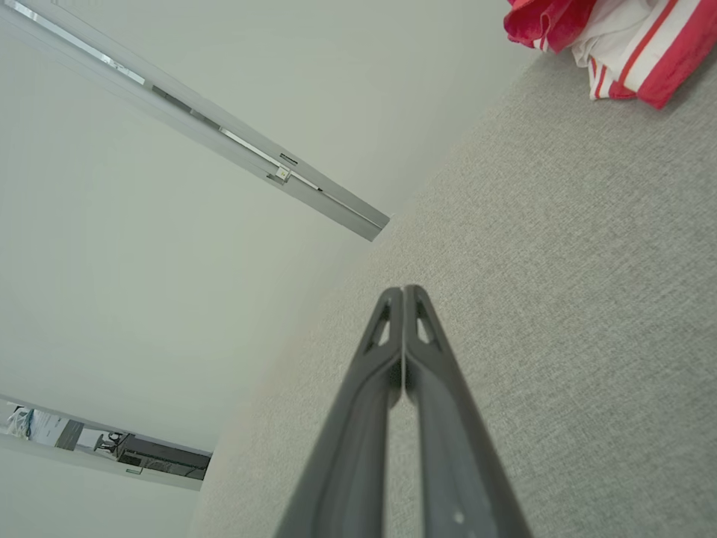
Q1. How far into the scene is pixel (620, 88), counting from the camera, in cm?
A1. 19.9 centimetres.

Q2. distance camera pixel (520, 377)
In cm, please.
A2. 18.2 centimetres.

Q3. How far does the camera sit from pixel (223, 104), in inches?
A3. 26.9 inches.

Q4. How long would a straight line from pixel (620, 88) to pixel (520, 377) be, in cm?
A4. 17.6 centimetres.

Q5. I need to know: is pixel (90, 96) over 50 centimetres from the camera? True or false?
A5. True.

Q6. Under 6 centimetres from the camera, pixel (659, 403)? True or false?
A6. False.

